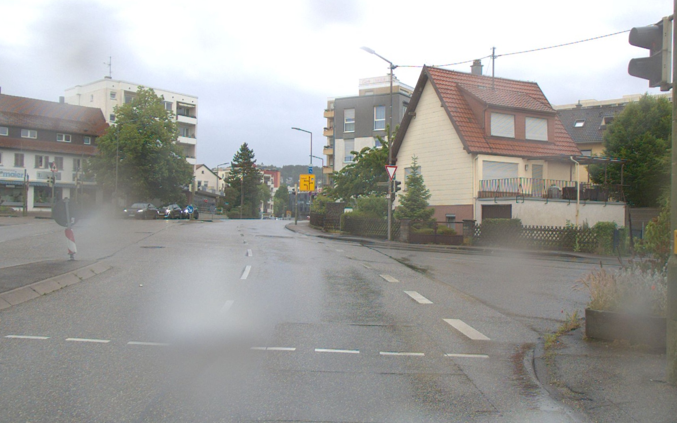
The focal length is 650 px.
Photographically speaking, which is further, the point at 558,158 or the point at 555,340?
the point at 558,158

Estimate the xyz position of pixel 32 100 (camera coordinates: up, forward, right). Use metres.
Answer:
(12.50, 77.71, -36.27)

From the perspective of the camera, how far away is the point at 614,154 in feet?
132

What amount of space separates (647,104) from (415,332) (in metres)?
37.8

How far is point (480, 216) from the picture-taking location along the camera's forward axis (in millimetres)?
32386

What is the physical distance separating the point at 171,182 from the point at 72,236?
6400cm

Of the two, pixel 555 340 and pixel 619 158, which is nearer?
pixel 555 340

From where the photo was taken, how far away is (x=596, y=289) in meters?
7.69

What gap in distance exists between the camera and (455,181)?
33.9 m

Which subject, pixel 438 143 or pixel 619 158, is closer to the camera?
pixel 438 143

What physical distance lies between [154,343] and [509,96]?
32047 mm

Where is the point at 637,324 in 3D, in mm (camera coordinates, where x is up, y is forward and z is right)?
(-1146, 6814, 3181)

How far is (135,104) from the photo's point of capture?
74.2 m

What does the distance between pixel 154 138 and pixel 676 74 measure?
7011 centimetres

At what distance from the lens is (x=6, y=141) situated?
71.3 metres

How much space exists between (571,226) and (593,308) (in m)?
20.6

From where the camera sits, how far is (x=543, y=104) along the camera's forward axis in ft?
121

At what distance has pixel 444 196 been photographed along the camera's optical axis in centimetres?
3470

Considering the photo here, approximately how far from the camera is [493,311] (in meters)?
10.2

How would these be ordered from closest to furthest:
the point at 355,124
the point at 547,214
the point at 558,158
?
1. the point at 547,214
2. the point at 558,158
3. the point at 355,124

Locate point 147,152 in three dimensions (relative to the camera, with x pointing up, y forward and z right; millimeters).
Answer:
(6133, 71607, -20877)

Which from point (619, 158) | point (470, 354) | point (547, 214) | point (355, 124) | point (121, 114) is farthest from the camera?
point (121, 114)

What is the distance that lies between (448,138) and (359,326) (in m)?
27.0
